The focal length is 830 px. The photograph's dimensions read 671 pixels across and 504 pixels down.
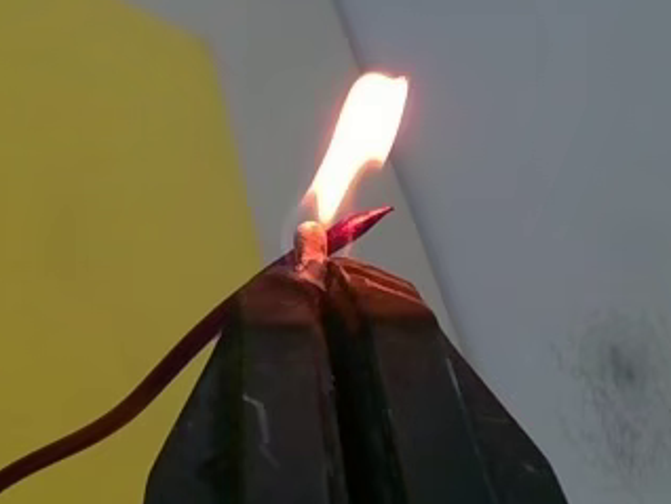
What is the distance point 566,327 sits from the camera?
0.691 meters

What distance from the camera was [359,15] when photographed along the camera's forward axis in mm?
861

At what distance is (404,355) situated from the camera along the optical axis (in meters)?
0.077

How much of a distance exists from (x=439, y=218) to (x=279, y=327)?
0.697 metres

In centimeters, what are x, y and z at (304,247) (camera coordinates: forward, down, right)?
(10.5, 0.0, -0.4)

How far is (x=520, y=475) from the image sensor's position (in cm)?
6.9

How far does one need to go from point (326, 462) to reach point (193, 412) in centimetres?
1.3

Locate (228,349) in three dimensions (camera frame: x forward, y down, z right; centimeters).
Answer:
(7.7, 0.9, -1.0)

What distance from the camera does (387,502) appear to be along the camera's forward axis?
0.066 meters

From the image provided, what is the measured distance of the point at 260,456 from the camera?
65 millimetres

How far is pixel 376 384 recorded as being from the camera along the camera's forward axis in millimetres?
73

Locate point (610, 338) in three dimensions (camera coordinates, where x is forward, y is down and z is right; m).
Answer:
(0.671, 0.067, 0.211)

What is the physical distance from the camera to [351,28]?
861 millimetres

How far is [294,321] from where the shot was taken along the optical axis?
81 mm
